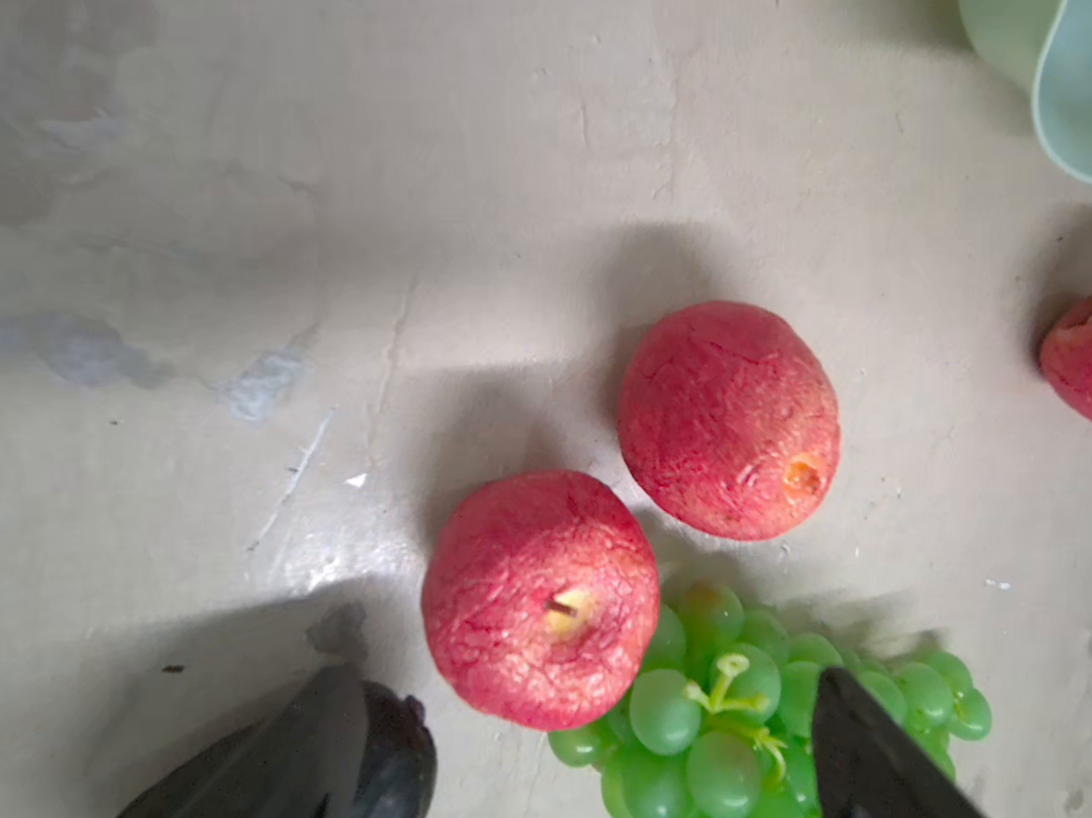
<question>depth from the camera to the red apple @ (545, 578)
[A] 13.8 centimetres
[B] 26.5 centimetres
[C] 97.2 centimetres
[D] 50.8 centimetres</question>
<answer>[A]</answer>
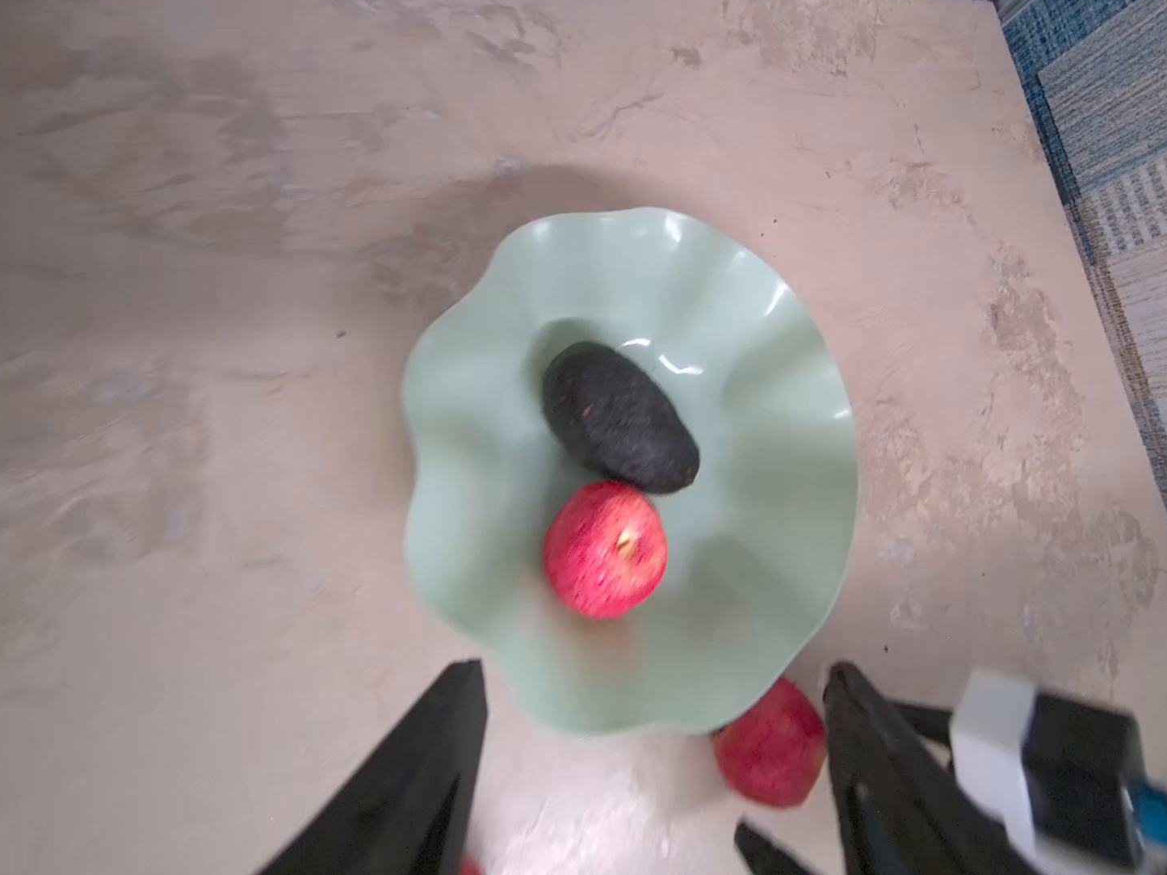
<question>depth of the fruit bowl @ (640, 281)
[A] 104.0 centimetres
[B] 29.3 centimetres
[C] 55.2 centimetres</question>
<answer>[B]</answer>
